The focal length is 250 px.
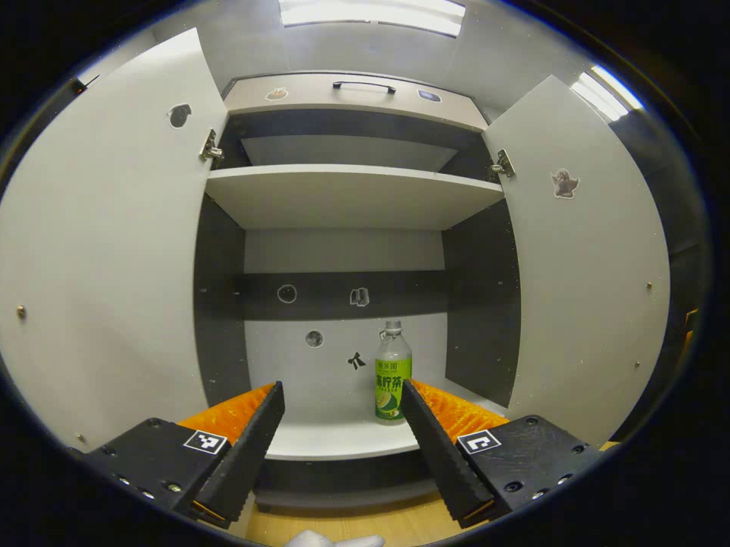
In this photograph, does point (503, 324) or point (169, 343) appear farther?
point (503, 324)

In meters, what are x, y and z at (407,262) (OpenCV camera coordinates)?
(0.104, -0.030, 0.577)

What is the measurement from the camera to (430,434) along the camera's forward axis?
8.6 cm

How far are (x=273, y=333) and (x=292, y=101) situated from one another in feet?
1.69

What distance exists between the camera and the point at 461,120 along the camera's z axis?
0.34m

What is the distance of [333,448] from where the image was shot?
27.7 centimetres

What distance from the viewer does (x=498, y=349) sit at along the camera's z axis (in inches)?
15.08

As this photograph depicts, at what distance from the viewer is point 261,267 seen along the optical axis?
0.50m

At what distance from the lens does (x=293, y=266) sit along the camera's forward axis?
0.52 metres

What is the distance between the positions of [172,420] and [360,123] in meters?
0.55

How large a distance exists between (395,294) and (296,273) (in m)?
0.23

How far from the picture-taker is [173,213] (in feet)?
0.61

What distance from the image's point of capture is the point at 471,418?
0.09 m

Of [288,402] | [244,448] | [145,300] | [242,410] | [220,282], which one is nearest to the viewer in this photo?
[244,448]

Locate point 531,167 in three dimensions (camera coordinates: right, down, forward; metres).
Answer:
(0.256, -0.180, 0.271)

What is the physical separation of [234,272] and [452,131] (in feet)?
1.75

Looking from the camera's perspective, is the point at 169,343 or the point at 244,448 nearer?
the point at 244,448
